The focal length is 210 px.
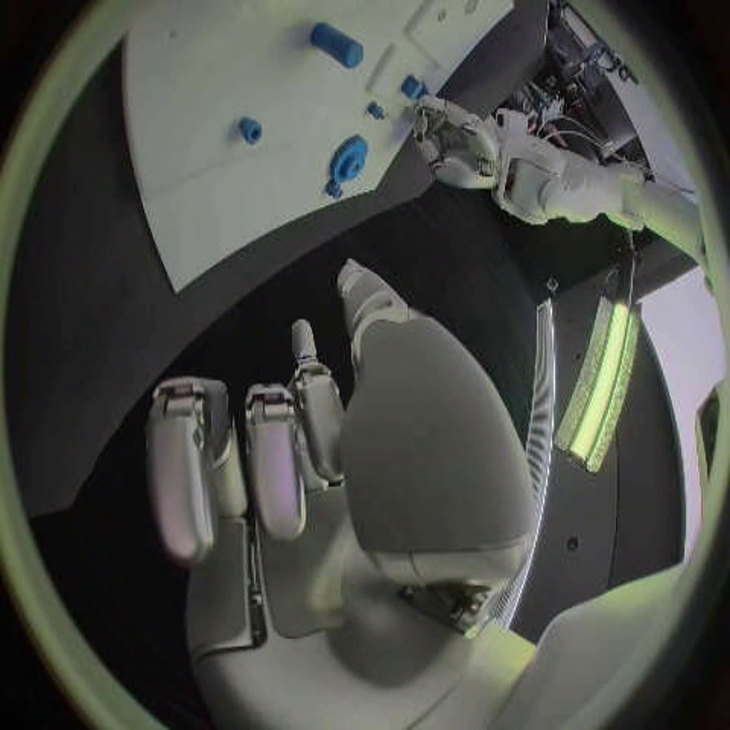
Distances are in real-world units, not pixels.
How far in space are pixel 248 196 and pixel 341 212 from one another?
24.3 centimetres

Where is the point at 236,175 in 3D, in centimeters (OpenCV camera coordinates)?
(-10.9, -13.2, 13.2)

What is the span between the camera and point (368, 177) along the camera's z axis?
32.0 cm

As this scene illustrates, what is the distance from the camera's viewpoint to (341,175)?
237mm

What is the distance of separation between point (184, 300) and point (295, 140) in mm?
193

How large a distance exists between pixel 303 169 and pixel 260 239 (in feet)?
0.312

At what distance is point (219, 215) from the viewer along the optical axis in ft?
0.494

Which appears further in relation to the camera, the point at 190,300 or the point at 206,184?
the point at 190,300

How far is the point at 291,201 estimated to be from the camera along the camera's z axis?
225 mm

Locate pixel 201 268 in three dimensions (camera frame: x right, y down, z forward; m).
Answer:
(-0.178, -0.085, 0.180)

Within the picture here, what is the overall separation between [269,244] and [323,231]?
146mm

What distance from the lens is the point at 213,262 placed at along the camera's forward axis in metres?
0.192

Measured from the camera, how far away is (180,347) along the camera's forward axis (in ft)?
0.794

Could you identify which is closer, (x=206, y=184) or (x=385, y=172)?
(x=206, y=184)

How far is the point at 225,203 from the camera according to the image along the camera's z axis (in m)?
0.146

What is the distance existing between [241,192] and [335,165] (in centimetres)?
12.7

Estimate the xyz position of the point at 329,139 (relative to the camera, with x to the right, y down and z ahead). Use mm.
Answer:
(-35, -202, 178)

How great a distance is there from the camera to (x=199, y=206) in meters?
0.124

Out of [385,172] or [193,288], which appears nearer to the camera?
[193,288]

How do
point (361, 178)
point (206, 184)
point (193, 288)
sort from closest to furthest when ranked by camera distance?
1. point (206, 184)
2. point (193, 288)
3. point (361, 178)

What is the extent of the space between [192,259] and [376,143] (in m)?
0.280

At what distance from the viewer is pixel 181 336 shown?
232mm

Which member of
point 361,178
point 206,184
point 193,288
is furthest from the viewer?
point 361,178
